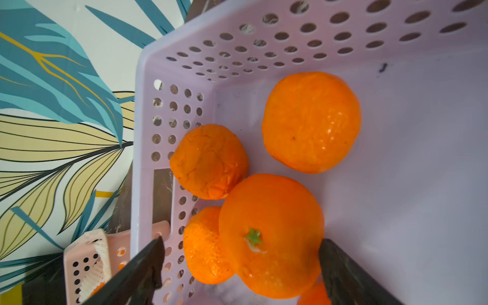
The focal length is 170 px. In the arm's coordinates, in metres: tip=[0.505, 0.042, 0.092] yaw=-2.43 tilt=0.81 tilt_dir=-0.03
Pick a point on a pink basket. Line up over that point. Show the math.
Pink basket: pixel (402, 198)
Where the gripper would land: (251, 240)
Offset right in the picture: about 0.073 m
Offset up in the picture: about 0.024 m
Picture right, in the arm's axes = (cos(yaw), sin(yaw)) = (cos(-2.43), sin(-2.43)) = (-0.757, -0.653)
Picture up, in the arm's axes = (-sin(yaw), cos(yaw)) = (0.653, -0.757)
Move = offset right * picture right + offset up * picture up = 0.073 * (-0.757, -0.653) + 0.024 * (0.653, -0.757) = (-0.040, -0.066) m
New position = tip + move = (0.505, 0.042) + (-0.040, -0.066) = (0.465, -0.024) m
Length of the move = sqrt((-0.040)^2 + (-0.066)^2) = 0.077 m
Already lined up (within 0.02 m)? 0.077 >= 0.02, so no
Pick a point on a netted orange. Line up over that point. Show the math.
Netted orange: pixel (209, 164)
Where the gripper would land: (251, 240)
Offset right in the picture: about -0.040 m
Offset up in the picture: about 0.042 m
Picture right, in the arm's axes = (cos(yaw), sin(yaw)) = (cos(-2.43), sin(-2.43)) = (-0.757, -0.653)
Picture up, in the arm's axes = (-sin(yaw), cos(yaw)) = (0.653, -0.757)
Move = offset right * picture right + offset up * picture up = -0.040 * (-0.757, -0.653) + 0.042 * (0.653, -0.757) = (0.058, -0.006) m
New position = tip + move = (0.505, 0.042) + (0.058, -0.006) = (0.563, 0.036) m
Length of the move = sqrt(0.058^2 + (-0.006)^2) = 0.058 m
Already lined up (within 0.02 m)? 0.058 >= 0.02, so no
